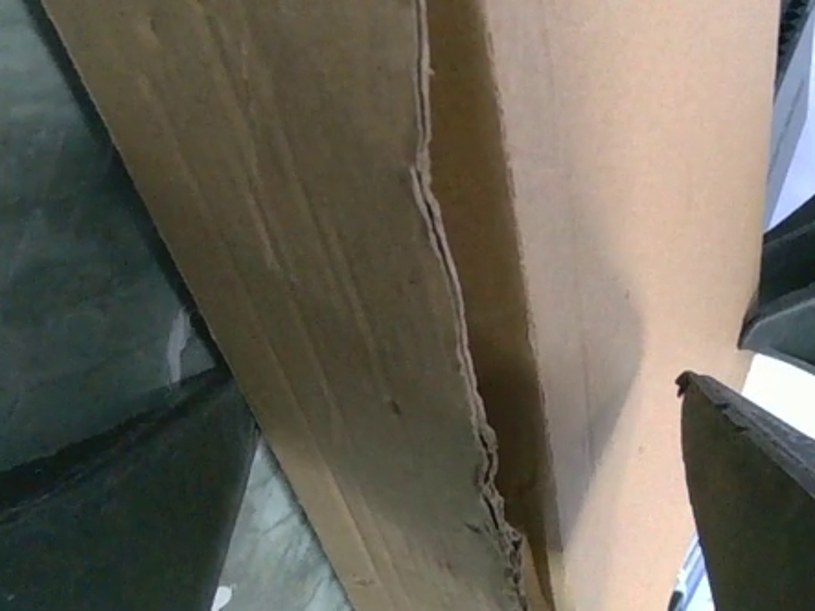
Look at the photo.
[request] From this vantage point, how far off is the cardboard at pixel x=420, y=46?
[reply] 8.0 cm
